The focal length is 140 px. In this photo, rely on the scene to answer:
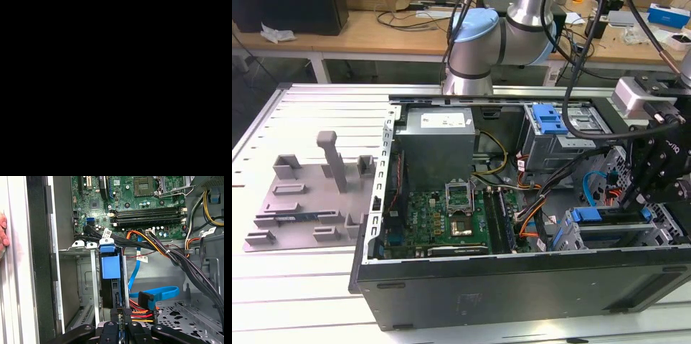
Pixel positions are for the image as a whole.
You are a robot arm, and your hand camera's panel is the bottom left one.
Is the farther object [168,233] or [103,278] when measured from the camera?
[168,233]

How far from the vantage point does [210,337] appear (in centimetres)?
18.7

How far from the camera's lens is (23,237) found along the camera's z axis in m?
0.334

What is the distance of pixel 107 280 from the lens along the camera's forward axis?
171 millimetres

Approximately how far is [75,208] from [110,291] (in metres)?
0.219

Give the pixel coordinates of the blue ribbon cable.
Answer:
[161, 293]

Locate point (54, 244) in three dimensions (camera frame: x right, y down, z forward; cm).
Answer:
(-6.5, -1.9, 15.8)

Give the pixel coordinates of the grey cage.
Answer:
[93,281]

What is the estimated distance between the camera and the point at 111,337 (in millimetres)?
93

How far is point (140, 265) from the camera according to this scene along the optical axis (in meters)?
0.325

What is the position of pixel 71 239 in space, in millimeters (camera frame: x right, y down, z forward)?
(-79, -45, 279)

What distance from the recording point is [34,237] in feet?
0.497

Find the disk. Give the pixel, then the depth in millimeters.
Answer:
(117, 297), 172 millimeters

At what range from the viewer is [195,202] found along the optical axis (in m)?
0.308

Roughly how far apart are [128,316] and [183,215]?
0.814 ft

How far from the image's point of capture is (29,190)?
5.93 inches

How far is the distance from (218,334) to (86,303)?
24.3cm

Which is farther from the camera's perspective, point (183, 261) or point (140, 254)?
point (140, 254)

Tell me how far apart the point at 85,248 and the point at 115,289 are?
0.204 feet

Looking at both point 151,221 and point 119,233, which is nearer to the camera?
point 151,221

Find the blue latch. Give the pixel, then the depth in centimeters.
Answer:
(111, 265), 16.6 centimeters
